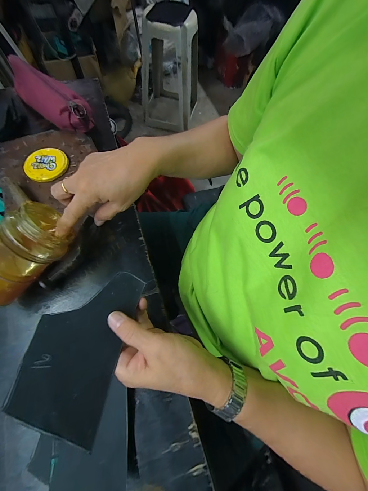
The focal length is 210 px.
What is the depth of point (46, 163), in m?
0.370
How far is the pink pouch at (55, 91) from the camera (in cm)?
42.9
